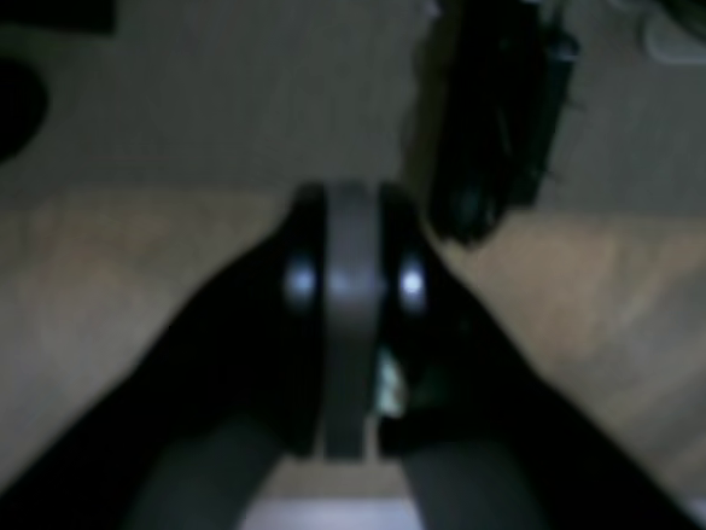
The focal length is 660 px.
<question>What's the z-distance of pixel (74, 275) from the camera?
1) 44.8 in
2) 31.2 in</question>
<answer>2)</answer>
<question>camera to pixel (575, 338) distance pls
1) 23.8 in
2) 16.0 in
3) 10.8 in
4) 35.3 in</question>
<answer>4)</answer>
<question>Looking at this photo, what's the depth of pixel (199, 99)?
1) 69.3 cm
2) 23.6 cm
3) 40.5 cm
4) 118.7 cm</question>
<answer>1)</answer>
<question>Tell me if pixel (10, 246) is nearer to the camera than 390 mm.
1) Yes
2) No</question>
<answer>2)</answer>
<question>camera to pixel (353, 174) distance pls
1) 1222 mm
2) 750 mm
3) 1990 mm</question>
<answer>2)</answer>
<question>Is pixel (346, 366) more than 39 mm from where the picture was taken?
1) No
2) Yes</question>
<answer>2)</answer>
